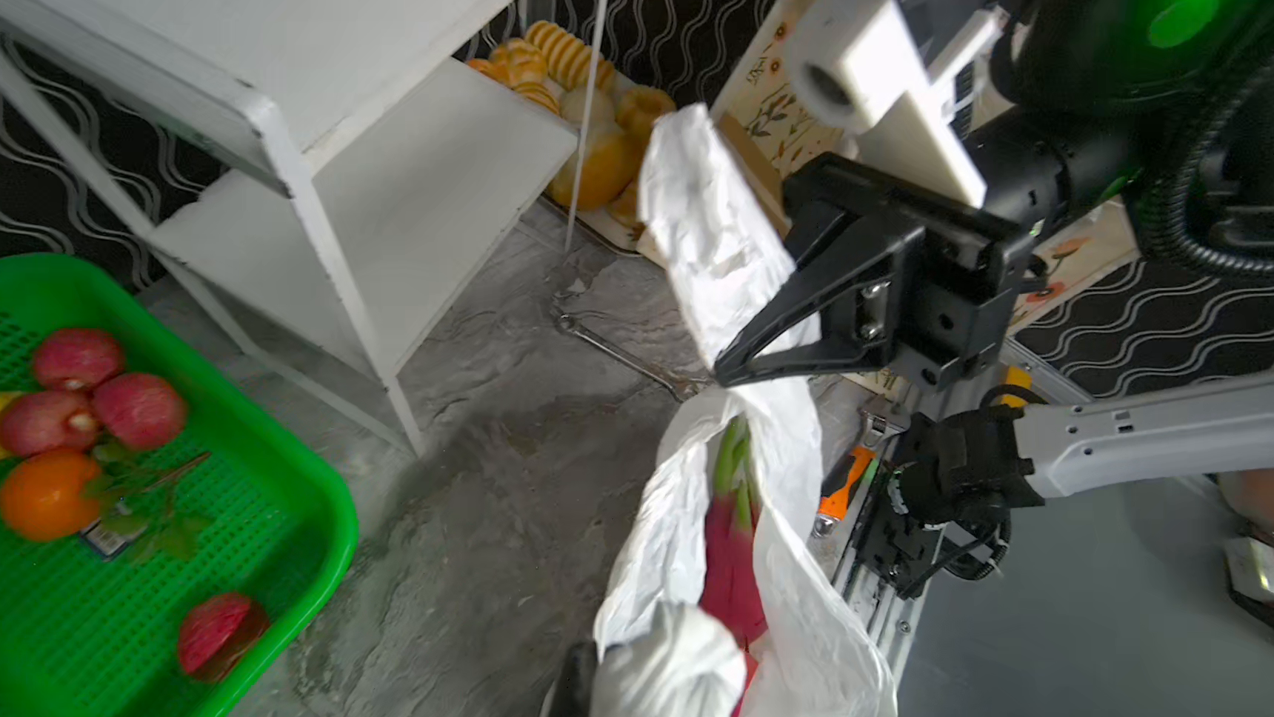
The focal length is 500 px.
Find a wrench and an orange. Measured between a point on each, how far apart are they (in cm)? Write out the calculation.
Wrench: at (645, 367), depth ≈ 56.9 cm
Orange: at (43, 503), depth ≈ 36.3 cm
Offset in the image plane ≈ 46.8 cm
Depth offset = 56.9 - 36.3 = 20.6 cm
Straight-line distance = √(offset in the image plane² + depth offset²) = √(46.8² + 20.6²) = 51.1 cm
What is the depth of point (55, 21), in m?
0.18
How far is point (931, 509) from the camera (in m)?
0.50
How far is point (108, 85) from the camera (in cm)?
19.3
